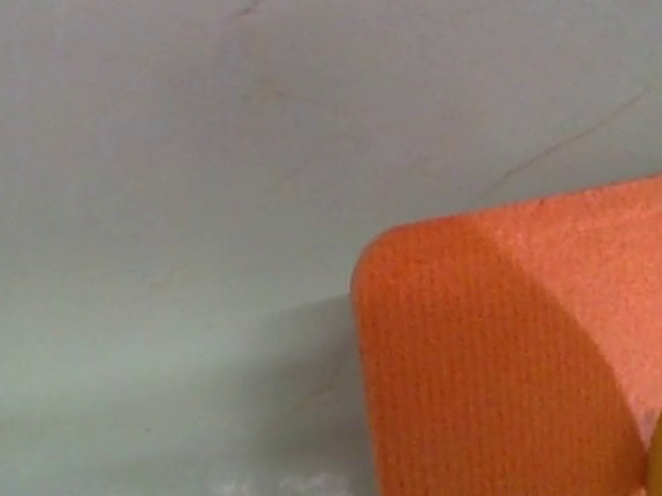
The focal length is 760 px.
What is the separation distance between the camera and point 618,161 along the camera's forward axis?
0.12 meters

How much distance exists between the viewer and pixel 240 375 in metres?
0.12

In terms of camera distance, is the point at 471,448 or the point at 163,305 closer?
the point at 471,448

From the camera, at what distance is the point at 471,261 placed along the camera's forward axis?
0.287 ft

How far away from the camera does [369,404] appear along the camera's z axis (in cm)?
8.5

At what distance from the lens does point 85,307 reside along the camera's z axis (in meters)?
0.11

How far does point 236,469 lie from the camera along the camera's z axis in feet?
0.39

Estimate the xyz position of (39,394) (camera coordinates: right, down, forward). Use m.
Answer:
(-0.045, 0.022, 0.115)

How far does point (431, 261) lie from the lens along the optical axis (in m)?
0.09

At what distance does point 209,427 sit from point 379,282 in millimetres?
48

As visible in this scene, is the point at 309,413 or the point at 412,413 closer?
the point at 412,413

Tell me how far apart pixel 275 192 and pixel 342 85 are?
18mm

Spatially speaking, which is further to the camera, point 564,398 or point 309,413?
point 309,413

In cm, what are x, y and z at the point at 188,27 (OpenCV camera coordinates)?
(-2.1, -3.2, 10.6)

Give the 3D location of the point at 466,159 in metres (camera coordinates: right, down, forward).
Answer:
(0.020, -0.013, 0.114)

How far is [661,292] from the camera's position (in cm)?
10.2

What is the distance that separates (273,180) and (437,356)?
0.04 meters

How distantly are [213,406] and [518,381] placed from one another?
48mm

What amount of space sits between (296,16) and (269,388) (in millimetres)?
56

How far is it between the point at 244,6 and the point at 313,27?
1.1 centimetres

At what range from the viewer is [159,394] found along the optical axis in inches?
4.59
